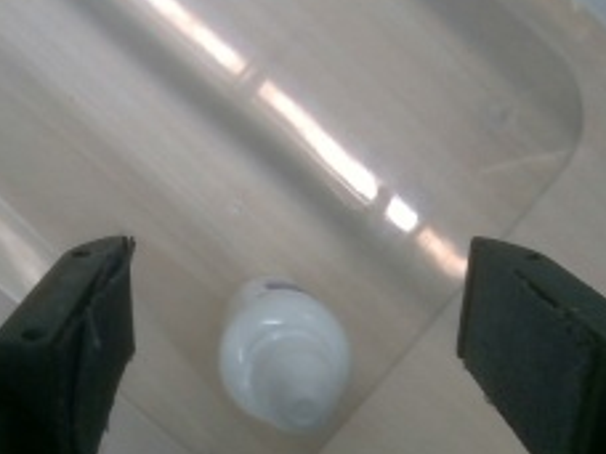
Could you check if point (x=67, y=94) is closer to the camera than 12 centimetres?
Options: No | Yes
No
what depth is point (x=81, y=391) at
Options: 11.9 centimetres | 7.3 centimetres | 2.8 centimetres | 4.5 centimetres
7.3 centimetres
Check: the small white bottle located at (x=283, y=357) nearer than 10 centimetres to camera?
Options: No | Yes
No
